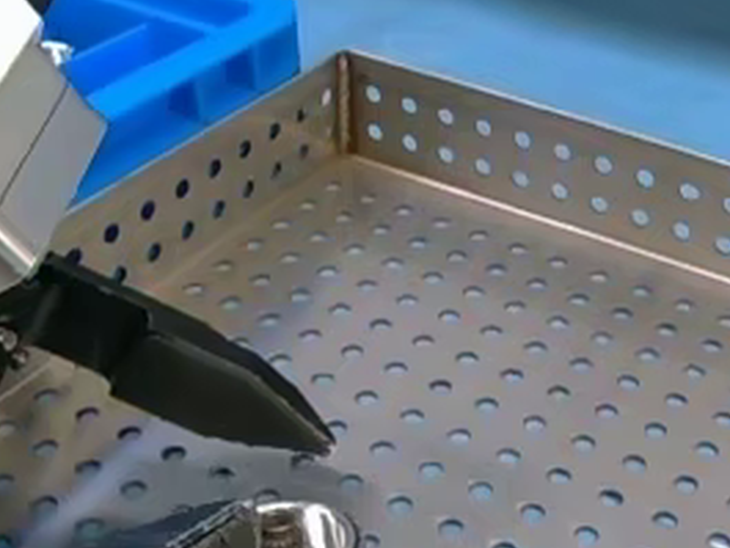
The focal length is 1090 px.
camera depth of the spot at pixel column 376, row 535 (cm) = 25.7
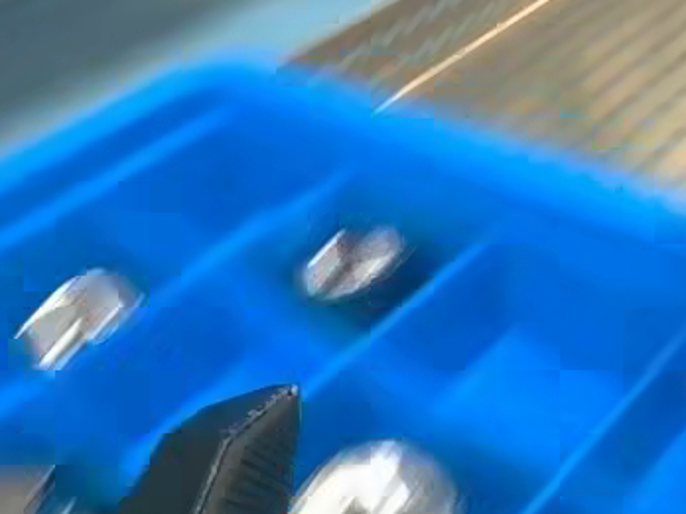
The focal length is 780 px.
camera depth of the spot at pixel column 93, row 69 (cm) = 43.8
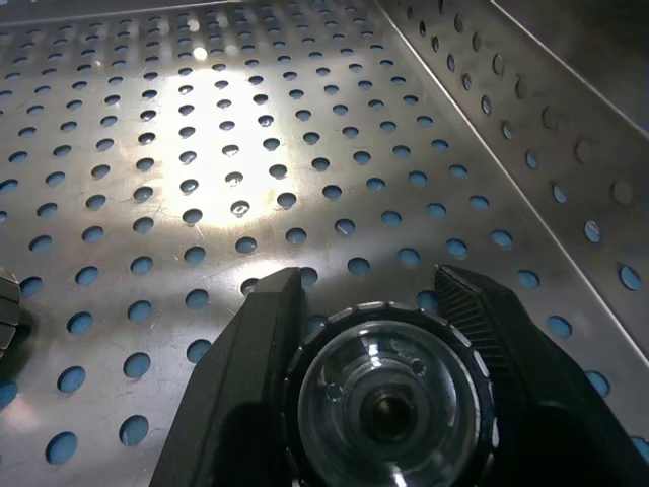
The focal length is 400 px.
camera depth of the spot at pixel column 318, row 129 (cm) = 15.9
